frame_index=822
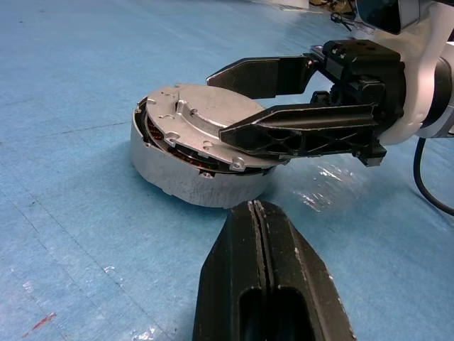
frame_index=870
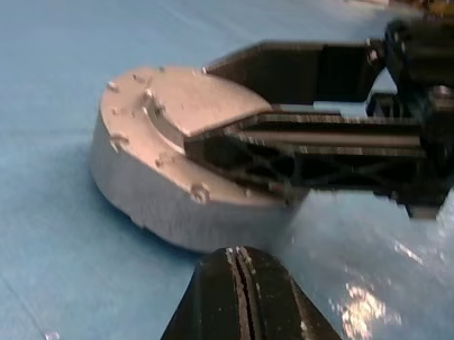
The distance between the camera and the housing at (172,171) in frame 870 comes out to 15.3 centimeters.
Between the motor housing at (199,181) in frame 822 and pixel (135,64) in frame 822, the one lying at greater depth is pixel (135,64) in frame 822.
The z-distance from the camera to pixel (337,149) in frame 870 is 14.1 centimeters.
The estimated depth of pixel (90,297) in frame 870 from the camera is 14.0 centimeters.
